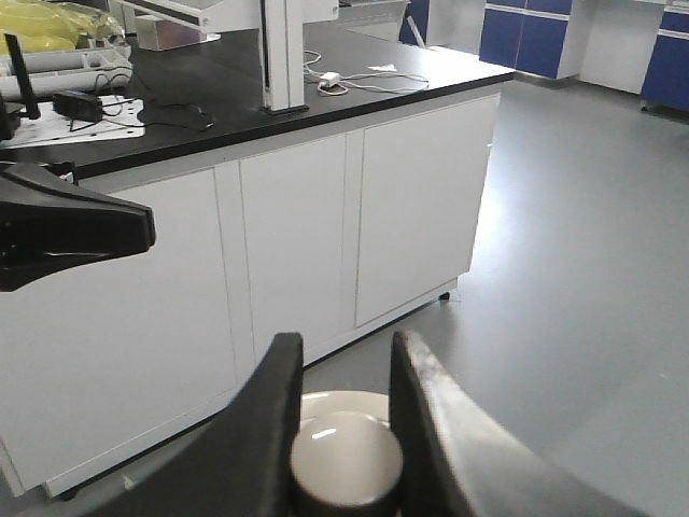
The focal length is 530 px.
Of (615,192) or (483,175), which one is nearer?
(483,175)

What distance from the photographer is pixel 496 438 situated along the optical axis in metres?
0.078

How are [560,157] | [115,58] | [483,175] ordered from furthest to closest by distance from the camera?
[560,157]
[483,175]
[115,58]

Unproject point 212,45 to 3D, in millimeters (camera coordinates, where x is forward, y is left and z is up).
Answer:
(1792, 443, 660)

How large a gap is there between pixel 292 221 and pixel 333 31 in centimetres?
108.7

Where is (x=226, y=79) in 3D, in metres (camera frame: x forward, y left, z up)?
(1.436, 0.318, 0.439)

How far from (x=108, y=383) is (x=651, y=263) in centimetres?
199.8

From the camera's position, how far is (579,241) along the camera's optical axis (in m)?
2.262

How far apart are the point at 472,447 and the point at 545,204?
267.1cm

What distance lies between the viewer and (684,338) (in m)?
1.739

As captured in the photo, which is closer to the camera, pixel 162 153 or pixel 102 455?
pixel 162 153

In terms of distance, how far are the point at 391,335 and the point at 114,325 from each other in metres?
0.893

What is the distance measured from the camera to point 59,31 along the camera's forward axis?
159.9 cm

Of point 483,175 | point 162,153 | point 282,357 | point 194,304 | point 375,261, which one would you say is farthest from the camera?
point 483,175

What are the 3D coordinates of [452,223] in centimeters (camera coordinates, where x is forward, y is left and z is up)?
(171.9, -35.1, 5.8)

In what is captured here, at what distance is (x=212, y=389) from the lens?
138.3 centimetres

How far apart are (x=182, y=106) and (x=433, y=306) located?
3.595ft

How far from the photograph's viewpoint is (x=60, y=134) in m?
1.041

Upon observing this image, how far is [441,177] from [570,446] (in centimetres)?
80.5

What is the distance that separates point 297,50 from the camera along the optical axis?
3.819ft

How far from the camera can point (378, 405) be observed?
15.1cm

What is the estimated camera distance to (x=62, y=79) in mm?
1210

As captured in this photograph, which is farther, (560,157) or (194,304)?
(560,157)
